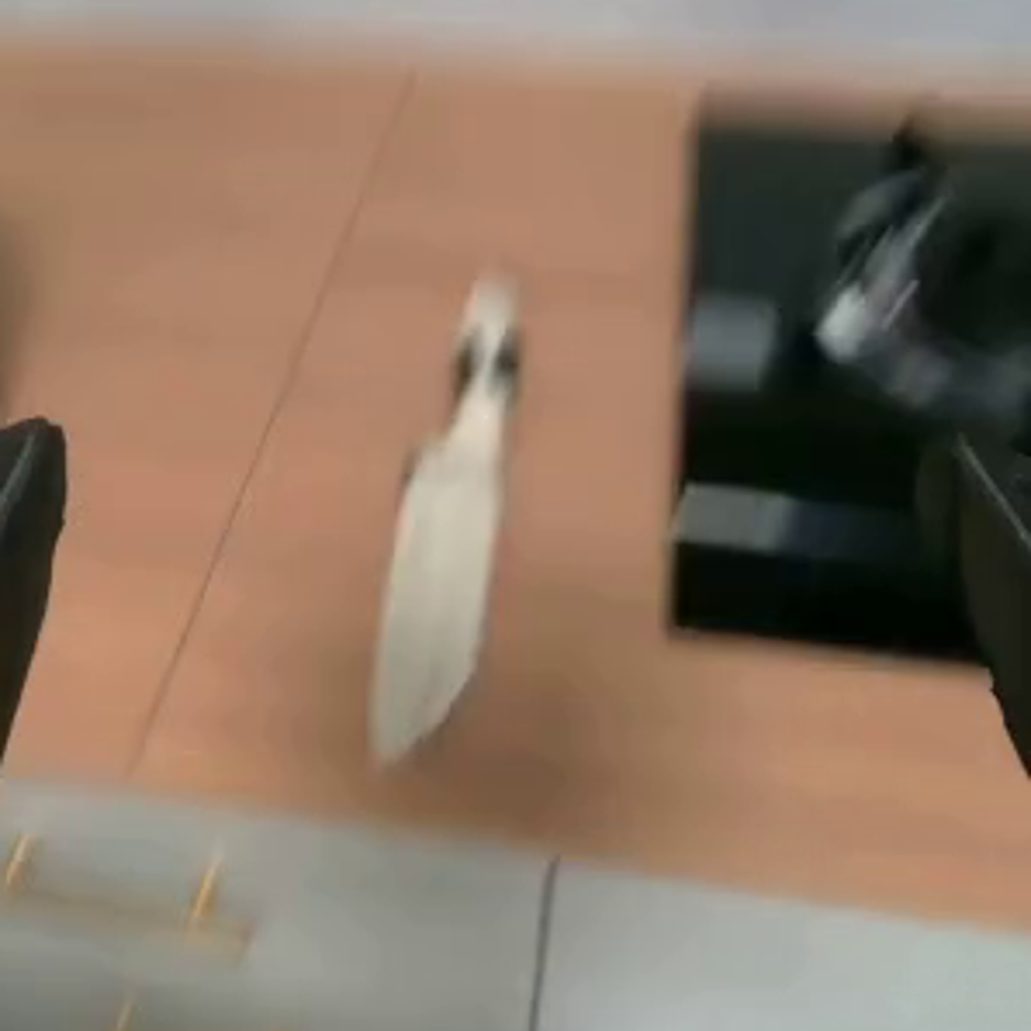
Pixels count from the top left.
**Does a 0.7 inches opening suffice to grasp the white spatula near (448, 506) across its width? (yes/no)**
No.

